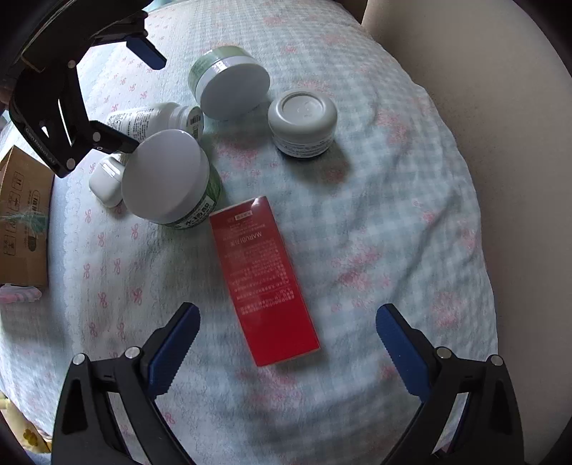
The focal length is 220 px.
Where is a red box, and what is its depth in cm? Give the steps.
Position in the image: (271, 309)
Edges: (230, 293), (293, 271)
Size in the image = sqrt((293 - 230)**2 + (293 - 271)**2) = 67 px
Physical size ~ 4.0 cm
Depth = focal length * physical size / size in the image = 220 * 4.0 / 67 = 13.1 cm
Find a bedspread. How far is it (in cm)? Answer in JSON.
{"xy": [378, 220], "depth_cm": 17.7}
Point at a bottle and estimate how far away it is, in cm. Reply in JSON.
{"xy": [138, 123], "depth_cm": 13.6}
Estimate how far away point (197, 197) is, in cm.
13.6
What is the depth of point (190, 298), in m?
0.161
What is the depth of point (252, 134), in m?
0.186
